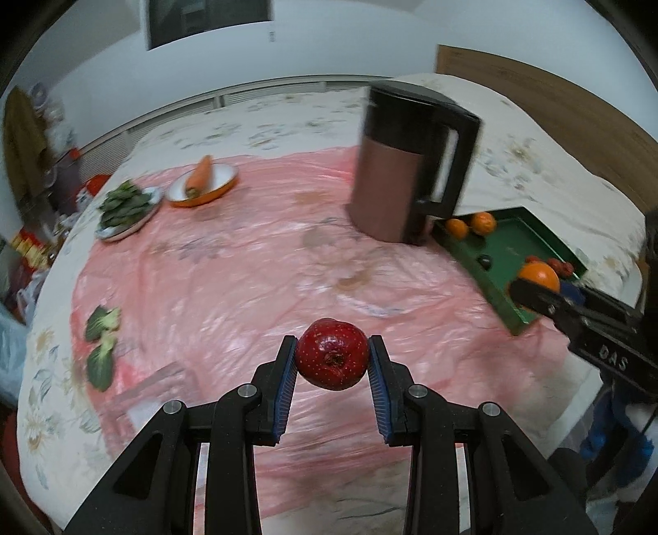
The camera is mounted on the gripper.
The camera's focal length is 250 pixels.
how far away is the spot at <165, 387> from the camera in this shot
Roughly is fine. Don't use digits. eight inches
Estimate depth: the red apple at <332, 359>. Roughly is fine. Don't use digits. four inches
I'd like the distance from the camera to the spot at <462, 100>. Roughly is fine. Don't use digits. twenty-nine inches
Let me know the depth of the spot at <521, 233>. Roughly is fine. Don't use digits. sixteen inches
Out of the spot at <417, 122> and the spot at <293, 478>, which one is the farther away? the spot at <417, 122>
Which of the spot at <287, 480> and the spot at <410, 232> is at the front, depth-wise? the spot at <287, 480>
